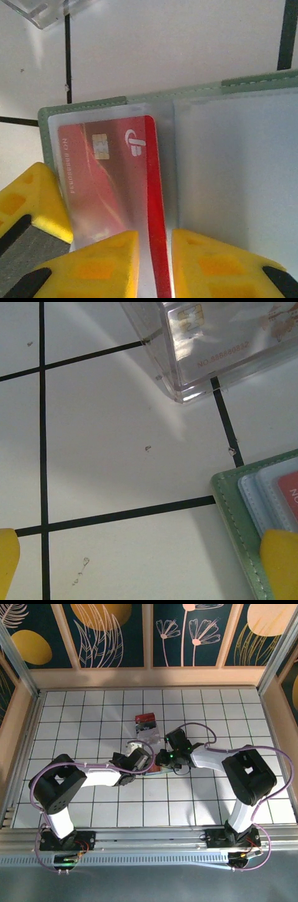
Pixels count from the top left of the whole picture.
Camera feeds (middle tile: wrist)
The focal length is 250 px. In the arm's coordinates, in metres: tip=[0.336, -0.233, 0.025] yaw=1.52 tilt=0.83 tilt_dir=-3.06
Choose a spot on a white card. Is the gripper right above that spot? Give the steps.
White card: at (229, 333)
Where the gripper would land: (144, 542)
Offset right in the image ~ 0.044 m
Offset up in the image ~ 0.092 m
Image right, in the arm's axes = (cos(yaw), sin(yaw)) = (cos(1.52), sin(1.52)) = (0.051, 0.999)
Image up, in the arm's axes = (-sin(yaw), cos(yaw)) = (-0.999, 0.051)
Move = offset right * image right + offset up * image up = 0.044 * (0.051, 0.999) + 0.092 * (-0.999, 0.051) = (-0.090, 0.049) m
Target = tip + move = (0.336, -0.233) + (-0.090, 0.049) = (0.246, -0.184) m
Length of the move = sqrt((-0.090)**2 + 0.049**2) = 0.102 m
Lined up (within 0.02 m)? 0.102 >= 0.02, so no
